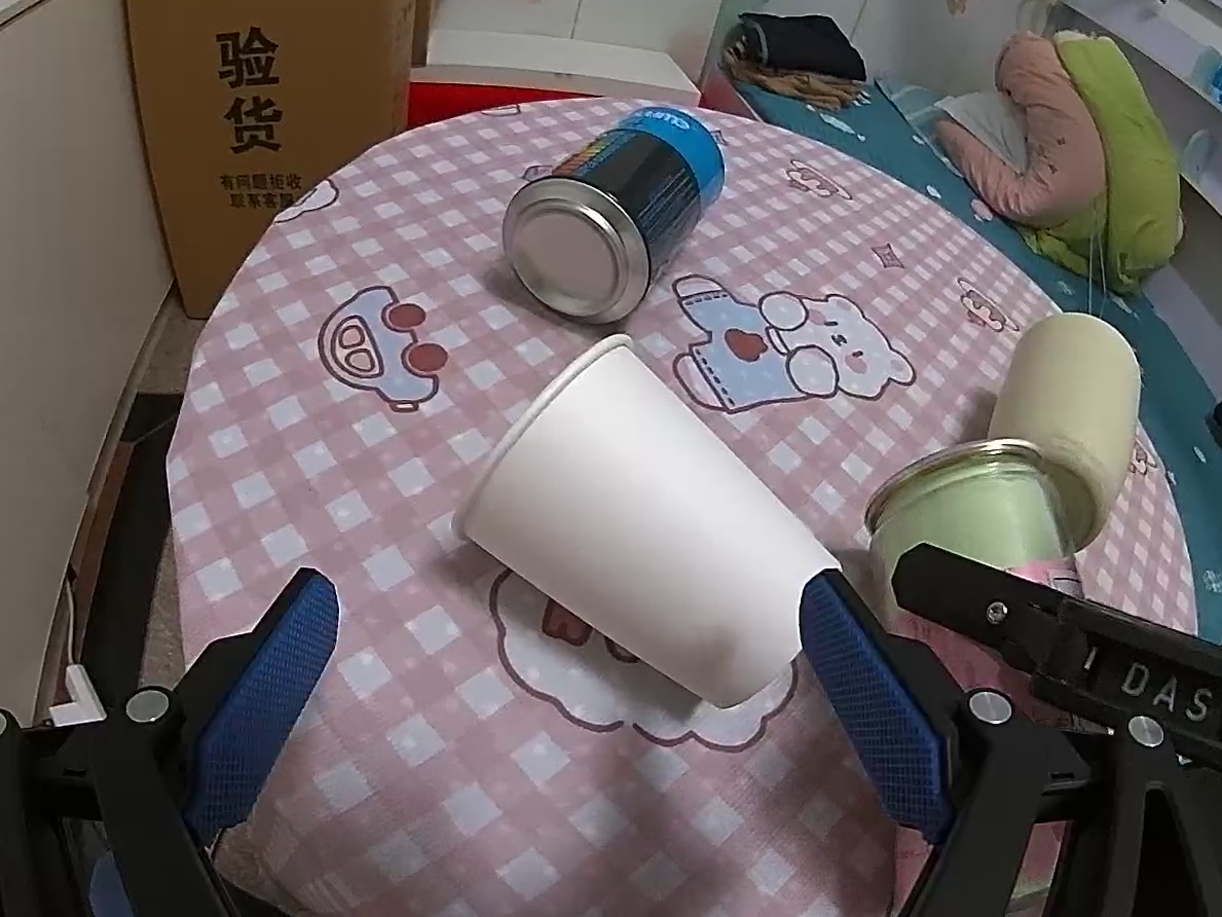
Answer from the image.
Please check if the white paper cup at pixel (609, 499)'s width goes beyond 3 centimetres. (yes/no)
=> Yes.
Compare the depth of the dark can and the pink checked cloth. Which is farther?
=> dark can
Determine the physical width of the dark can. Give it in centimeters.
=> 5.7
